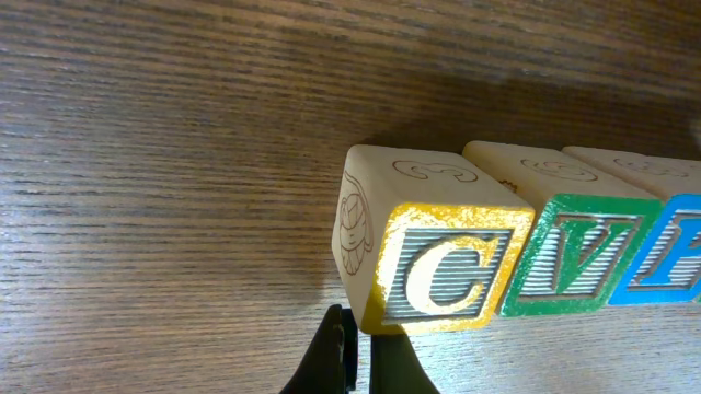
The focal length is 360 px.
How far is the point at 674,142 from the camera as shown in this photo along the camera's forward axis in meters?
0.106

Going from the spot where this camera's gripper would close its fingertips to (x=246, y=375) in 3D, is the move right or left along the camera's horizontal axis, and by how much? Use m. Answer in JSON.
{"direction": "left", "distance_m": 0.031}

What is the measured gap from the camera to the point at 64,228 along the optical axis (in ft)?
0.254

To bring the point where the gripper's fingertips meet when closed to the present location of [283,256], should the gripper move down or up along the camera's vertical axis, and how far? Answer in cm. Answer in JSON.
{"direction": "up", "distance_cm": 1.8}

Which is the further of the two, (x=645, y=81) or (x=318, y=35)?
(x=645, y=81)

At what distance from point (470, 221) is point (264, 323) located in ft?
0.227

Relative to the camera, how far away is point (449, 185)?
0.067 meters

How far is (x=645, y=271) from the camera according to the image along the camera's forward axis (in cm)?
8.1

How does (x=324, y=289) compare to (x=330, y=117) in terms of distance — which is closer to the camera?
(x=330, y=117)

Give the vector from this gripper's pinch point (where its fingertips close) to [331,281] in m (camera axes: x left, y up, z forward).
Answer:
(0.005, 0.010, 0.005)

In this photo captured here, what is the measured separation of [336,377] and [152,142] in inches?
2.34

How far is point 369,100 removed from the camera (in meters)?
0.080

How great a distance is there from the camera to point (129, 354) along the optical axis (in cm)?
9.6

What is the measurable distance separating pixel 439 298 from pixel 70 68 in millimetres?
81

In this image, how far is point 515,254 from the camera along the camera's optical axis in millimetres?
67

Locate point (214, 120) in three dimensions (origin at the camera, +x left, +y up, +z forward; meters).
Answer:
(0.029, 0.016, 0.075)

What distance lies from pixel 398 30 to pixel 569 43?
44 millimetres

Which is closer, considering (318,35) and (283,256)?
(318,35)

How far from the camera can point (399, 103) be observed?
0.268ft

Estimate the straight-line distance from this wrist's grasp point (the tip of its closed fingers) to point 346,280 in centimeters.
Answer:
2.5

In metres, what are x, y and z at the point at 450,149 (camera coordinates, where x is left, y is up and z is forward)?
(-0.025, 0.012, 0.090)

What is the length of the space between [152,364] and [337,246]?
0.218 ft

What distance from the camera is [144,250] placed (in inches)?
3.30

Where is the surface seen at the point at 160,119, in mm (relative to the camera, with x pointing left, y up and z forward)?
(39, 16, 72)

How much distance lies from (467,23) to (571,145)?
4.8cm
